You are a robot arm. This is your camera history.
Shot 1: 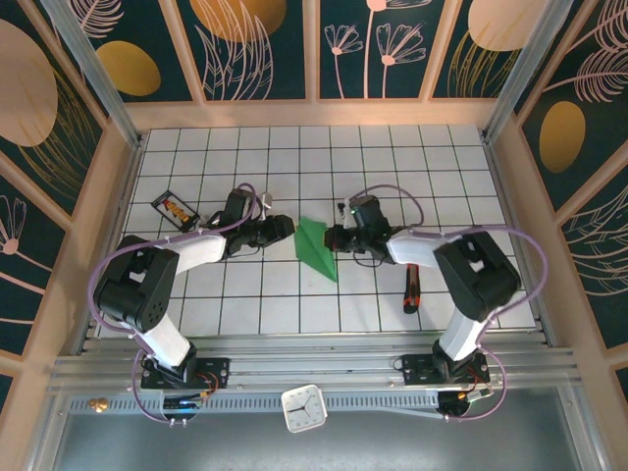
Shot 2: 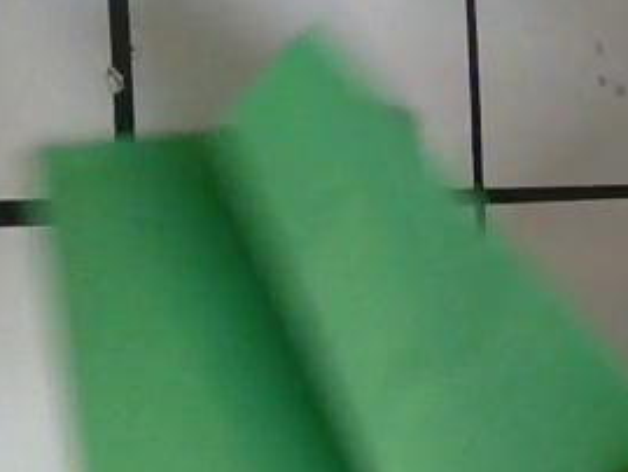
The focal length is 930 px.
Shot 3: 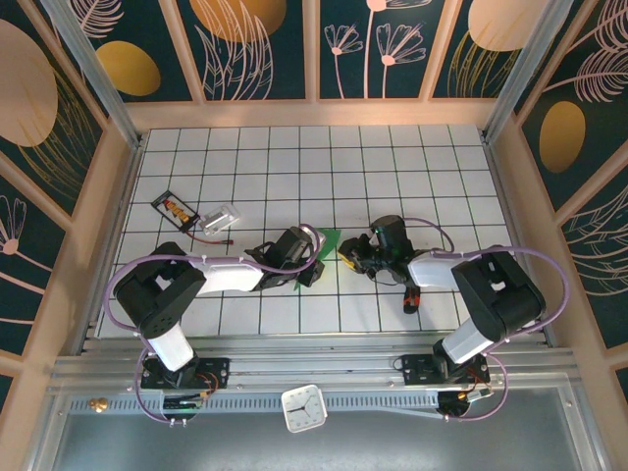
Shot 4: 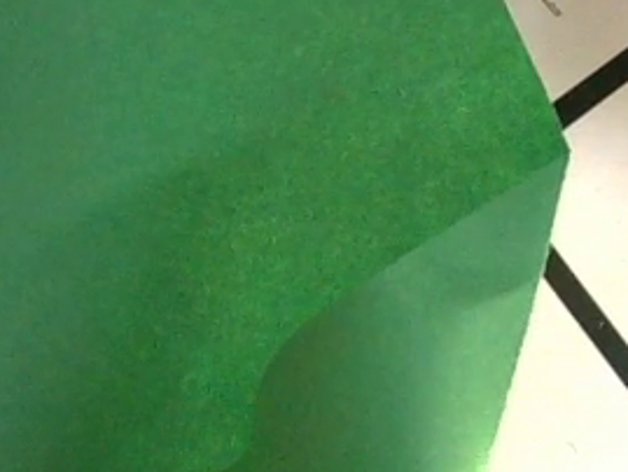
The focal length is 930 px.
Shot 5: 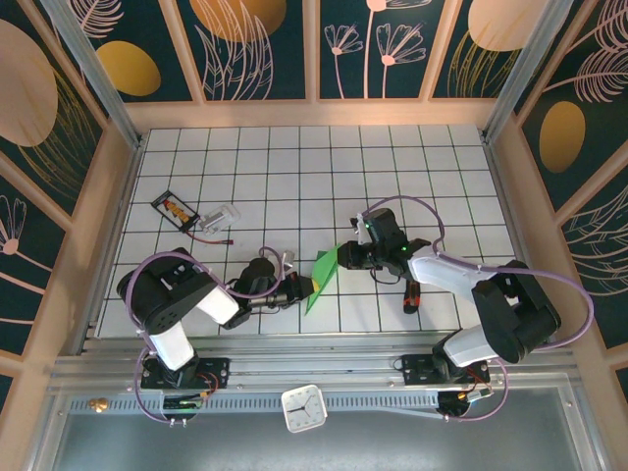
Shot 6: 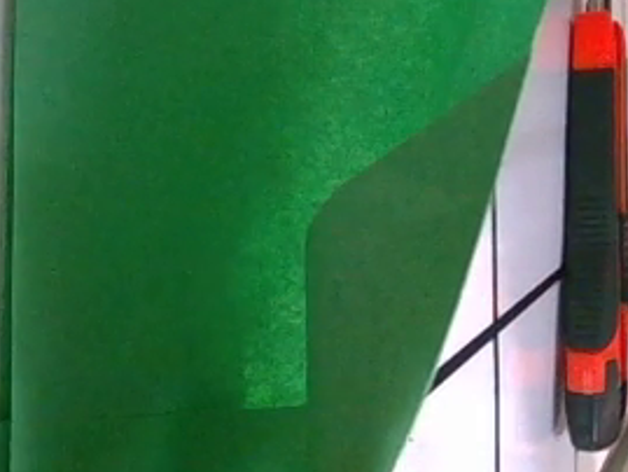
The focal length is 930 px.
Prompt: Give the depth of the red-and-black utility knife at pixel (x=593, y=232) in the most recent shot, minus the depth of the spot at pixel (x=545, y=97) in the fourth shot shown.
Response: 7.0 in

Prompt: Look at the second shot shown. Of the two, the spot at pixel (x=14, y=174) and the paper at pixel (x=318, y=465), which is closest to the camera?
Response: the spot at pixel (x=14, y=174)

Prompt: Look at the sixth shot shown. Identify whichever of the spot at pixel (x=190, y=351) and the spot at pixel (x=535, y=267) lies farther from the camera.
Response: the spot at pixel (x=535, y=267)

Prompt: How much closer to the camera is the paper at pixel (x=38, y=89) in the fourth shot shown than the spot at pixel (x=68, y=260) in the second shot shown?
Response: 1.3 in

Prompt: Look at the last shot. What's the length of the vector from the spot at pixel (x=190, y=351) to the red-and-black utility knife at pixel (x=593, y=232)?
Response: around 8.8 in

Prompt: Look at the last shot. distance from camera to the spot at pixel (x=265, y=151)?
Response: around 4.5 in

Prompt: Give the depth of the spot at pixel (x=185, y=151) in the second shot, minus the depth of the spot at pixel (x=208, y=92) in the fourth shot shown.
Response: 1.7 in

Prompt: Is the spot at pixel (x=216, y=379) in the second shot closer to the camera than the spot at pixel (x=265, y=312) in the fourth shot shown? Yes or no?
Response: no

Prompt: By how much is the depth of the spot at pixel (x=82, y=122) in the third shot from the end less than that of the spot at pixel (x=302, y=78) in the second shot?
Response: 2.5 in

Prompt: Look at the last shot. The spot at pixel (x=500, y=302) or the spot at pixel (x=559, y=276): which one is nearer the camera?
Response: the spot at pixel (x=500, y=302)

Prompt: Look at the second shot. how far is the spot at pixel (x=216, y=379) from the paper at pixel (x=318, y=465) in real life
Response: around 1.2 in

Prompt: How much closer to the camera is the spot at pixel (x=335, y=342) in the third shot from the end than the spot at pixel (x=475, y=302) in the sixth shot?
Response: 4.6 in

